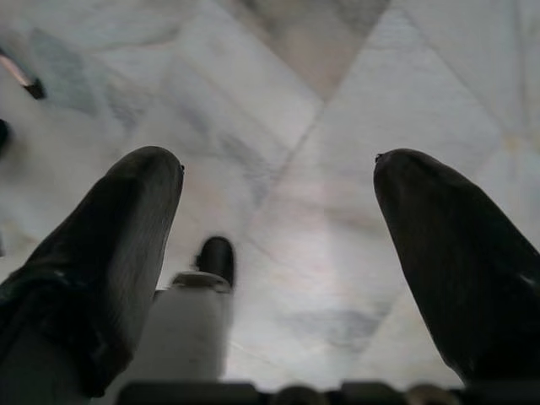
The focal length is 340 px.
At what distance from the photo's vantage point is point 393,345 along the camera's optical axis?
2.076ft

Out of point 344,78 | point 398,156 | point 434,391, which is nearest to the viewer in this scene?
point 434,391

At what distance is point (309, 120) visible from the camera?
0.622 meters

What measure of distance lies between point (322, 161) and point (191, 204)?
0.252 m

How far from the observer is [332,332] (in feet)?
2.077

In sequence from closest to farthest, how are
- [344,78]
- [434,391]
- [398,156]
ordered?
[434,391] < [398,156] < [344,78]

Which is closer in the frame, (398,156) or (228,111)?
(398,156)

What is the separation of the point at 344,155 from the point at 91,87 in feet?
1.574

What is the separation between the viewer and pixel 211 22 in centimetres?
61.7

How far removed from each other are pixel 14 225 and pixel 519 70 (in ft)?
3.207

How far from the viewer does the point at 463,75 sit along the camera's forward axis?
0.619 metres

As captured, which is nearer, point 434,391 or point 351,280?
point 434,391

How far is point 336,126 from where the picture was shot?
0.622 metres

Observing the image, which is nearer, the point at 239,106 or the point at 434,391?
the point at 434,391

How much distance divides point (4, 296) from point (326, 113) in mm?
600

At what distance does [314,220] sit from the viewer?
0.628m

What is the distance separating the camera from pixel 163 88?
2.046ft

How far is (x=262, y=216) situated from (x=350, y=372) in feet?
1.098

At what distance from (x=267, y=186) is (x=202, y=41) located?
0.288 meters

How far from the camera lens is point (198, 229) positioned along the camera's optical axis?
633 millimetres

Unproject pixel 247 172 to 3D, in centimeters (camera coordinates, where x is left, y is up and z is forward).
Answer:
(4.2, 4.6, 62.7)

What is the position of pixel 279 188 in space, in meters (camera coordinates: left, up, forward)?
(-0.017, 0.017, 0.628)

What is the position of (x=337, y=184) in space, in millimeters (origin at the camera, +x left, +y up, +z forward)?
(-121, 24, 625)
